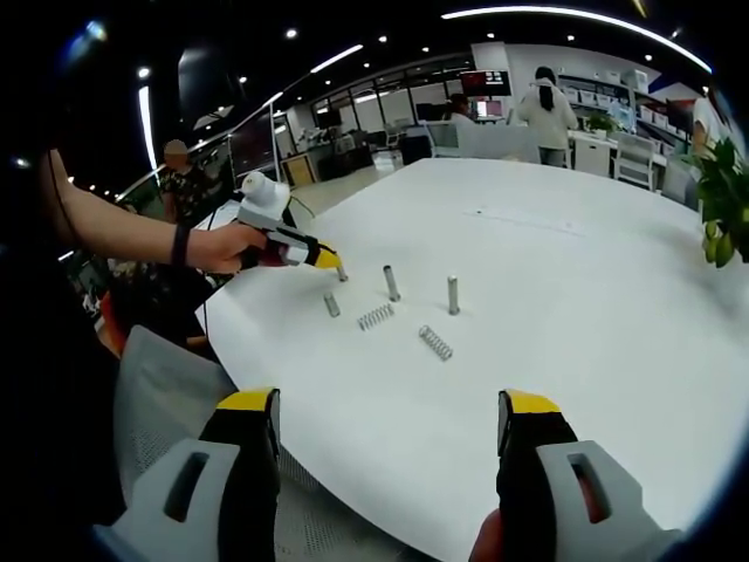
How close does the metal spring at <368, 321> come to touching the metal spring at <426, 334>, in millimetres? 58
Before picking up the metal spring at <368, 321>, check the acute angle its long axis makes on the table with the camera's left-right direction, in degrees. 25
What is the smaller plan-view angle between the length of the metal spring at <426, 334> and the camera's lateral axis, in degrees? 63
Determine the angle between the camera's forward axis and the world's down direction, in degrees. 55
